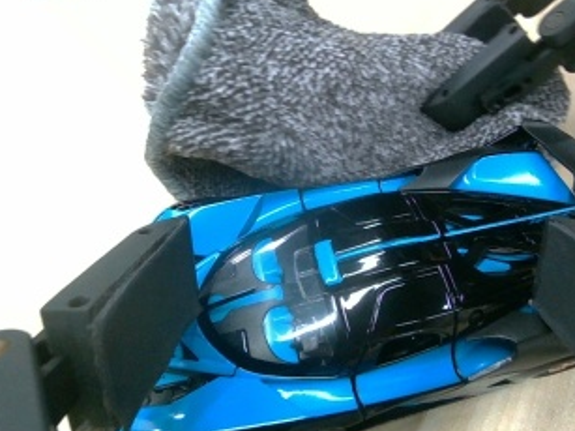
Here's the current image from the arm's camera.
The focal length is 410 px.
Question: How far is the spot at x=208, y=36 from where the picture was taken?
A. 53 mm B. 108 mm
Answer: B.

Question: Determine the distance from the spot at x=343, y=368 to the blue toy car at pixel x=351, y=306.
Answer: 14 mm

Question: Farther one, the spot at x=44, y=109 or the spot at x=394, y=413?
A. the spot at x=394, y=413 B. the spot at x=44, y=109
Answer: B.

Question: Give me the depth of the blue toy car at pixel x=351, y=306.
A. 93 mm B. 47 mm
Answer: A.

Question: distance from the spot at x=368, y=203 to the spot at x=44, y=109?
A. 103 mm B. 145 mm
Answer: B.

